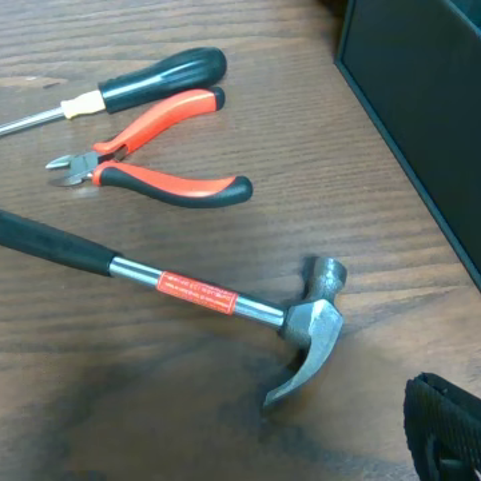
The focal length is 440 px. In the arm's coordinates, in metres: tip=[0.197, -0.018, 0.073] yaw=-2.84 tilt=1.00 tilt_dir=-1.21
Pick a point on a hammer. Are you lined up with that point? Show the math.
Hammer: at (306, 322)
Going straight down, the gripper lands at: (209, 439)
Offset right in the picture ≈ 0.039 m
Offset up in the picture ≈ 0.041 m
Picture right, in the arm's axes = (cos(yaw), sin(yaw)) = (cos(-2.84), sin(-2.84)) = (-0.955, -0.297)
Picture up, in the arm's axes = (-sin(yaw), cos(yaw)) = (0.297, -0.955)
Move = offset right · picture right + offset up · picture up = 0.039 · (-0.955, -0.297) + 0.041 · (0.297, -0.955) = (-0.025, -0.051) m
Goal = tip + move = (0.197, -0.018) + (-0.025, -0.051) = (0.172, -0.069) m
Distance to move = √((-0.025)² + (-0.051)²) = 0.057 m
Lined up (within 0.02 m)? 0.057 ≥ 0.02, so no
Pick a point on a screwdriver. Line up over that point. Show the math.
Screwdriver: at (187, 71)
Going straight down, the gripper lands at: (209, 439)
Offset right in the picture ≈ -0.011 m
Offset up in the picture ≈ 0.193 m
Picture right, in the arm's axes = (cos(yaw), sin(yaw)) = (cos(-2.84), sin(-2.84)) = (-0.955, -0.297)
Picture up, in the arm's axes = (-sin(yaw), cos(yaw)) = (0.297, -0.955)
Move = offset right · picture right + offset up · picture up = -0.011 · (-0.955, -0.297) + 0.193 · (0.297, -0.955) = (0.068, -0.181) m
Goal = tip + move = (0.197, -0.018) + (0.068, -0.181) = (0.265, -0.199) m
Distance to move = √(0.068² + (-0.181)²) = 0.193 m
Lined up before the move (within 0.02 m)? 0.193 ≥ 0.02, so no
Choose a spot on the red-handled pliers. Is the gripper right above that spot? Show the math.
Red-handled pliers: at (95, 166)
Going straight down, the gripper lands at: (209, 439)
Offset right in the picture ≈ -0.060 m
Offset up in the picture ≈ 0.132 m
Picture right, in the arm's axes = (cos(yaw), sin(yaw)) = (cos(-2.84), sin(-2.84)) = (-0.955, -0.297)
Picture up, in the arm's axes = (-sin(yaw), cos(yaw)) = (0.297, -0.955)
Move = offset right · picture right + offset up · picture up = -0.060 · (-0.955, -0.297) + 0.132 · (0.297, -0.955) = (0.097, -0.108) m
Goal = tip + move = (0.197, -0.018) + (0.097, -0.108) = (0.294, -0.126) m
Distance to move = √(0.097² + (-0.108)²) = 0.145 m
Lined up (within 0.02 m)? 0.145 ≥ 0.02, so no
